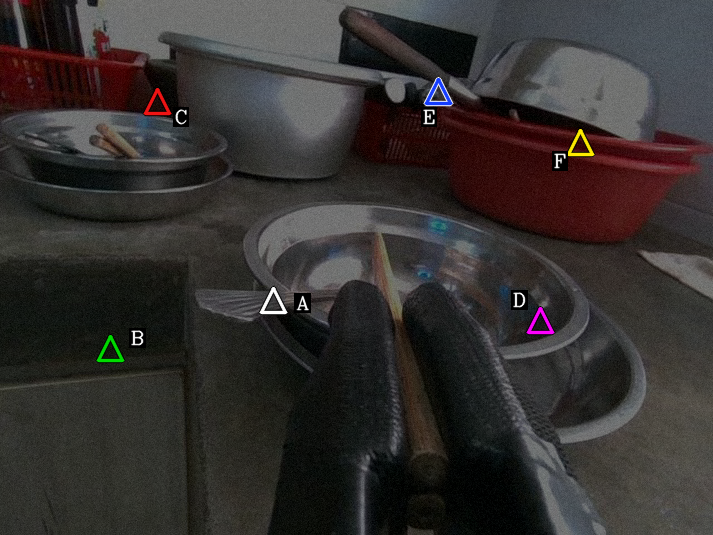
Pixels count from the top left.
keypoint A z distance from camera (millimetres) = 158
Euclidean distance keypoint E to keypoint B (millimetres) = 429
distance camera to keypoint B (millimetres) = 299
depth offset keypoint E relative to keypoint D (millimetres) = 314
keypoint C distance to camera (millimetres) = 667
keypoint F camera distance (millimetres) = 387
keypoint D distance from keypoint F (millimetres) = 241
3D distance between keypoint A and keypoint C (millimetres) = 625
